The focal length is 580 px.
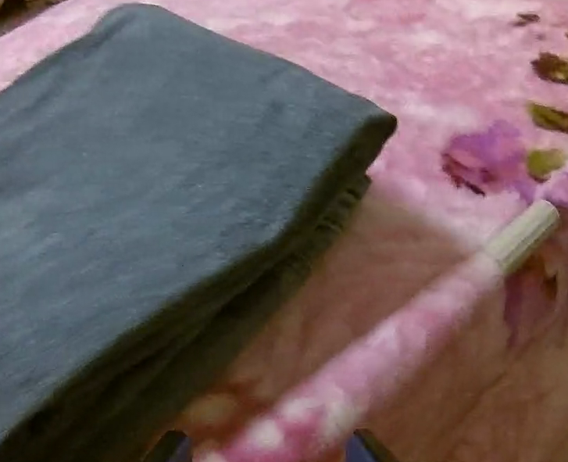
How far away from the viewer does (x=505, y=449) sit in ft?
1.089

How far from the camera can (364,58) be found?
0.439 meters

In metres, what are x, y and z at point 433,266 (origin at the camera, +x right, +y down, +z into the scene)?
(0.070, 0.016, 0.270)

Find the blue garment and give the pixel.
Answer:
(123, 200)

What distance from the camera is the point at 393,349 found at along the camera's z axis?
244 millimetres

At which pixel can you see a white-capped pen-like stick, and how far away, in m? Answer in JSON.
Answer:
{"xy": [522, 235], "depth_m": 0.274}

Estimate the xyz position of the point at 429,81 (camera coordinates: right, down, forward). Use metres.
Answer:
(0.099, -0.104, 0.386)

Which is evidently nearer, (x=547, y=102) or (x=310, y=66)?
(x=547, y=102)

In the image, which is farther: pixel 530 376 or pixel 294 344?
pixel 530 376

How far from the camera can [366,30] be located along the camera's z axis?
1.562 feet

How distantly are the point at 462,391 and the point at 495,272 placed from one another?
2.42 inches

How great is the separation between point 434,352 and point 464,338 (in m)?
0.022

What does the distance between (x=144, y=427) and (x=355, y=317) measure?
0.104 m

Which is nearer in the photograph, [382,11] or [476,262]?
[476,262]

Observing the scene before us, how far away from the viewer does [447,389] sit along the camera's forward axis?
26.4cm

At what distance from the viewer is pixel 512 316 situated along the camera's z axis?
0.924ft

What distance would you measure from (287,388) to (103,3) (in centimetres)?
69.5

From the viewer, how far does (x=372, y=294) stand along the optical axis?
26.5 cm

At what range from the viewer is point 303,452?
0.221 m
